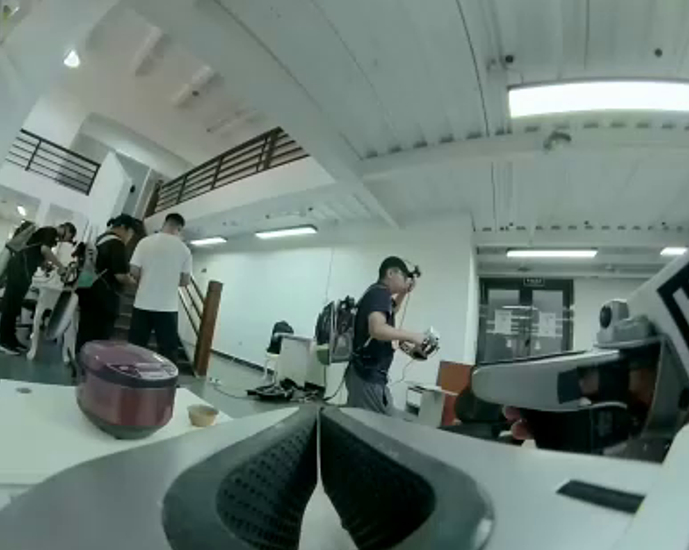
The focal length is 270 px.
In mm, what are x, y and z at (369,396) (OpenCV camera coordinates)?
(162, 738, 1555)

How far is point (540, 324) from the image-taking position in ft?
15.197

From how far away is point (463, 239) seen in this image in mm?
3254

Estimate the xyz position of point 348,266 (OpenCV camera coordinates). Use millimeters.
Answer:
(55, -131, 3908)

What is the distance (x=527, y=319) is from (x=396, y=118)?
15.459 feet

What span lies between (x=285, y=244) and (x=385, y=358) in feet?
11.212

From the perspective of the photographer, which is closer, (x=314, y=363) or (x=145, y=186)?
(x=314, y=363)

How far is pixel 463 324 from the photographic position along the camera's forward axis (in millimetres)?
3006

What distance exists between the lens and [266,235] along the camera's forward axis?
4143 millimetres

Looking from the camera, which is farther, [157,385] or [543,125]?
[543,125]

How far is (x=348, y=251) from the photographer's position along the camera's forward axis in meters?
3.975

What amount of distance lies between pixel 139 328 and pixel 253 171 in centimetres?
282.1

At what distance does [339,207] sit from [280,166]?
3.246 feet

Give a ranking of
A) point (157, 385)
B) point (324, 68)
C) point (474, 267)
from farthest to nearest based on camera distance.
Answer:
point (474, 267) → point (324, 68) → point (157, 385)

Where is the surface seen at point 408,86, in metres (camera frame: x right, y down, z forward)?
(0.483, -1.343, 1.689)

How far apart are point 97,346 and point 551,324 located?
20.289 feet

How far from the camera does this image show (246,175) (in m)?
3.717

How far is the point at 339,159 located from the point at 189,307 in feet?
10.046

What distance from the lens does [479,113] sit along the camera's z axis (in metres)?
1.801

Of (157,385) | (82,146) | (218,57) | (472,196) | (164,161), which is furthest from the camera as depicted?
(164,161)

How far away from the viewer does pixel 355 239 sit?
3965 mm

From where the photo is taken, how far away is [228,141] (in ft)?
24.225

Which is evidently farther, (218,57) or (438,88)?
(438,88)
